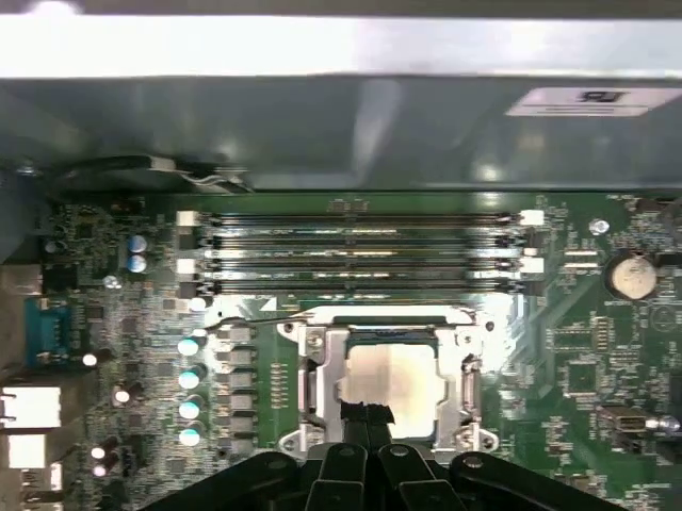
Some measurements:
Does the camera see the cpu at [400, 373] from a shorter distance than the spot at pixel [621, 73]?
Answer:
No
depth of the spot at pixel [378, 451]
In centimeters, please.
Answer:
11.7 cm, roughly.
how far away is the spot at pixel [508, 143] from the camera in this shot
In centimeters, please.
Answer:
I'd estimate 12.0 cm.
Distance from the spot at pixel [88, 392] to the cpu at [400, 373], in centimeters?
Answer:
The distance is about 14.4 cm.
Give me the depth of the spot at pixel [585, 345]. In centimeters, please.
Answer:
About 20.2 cm from the camera.
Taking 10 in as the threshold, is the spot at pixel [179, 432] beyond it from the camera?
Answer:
No
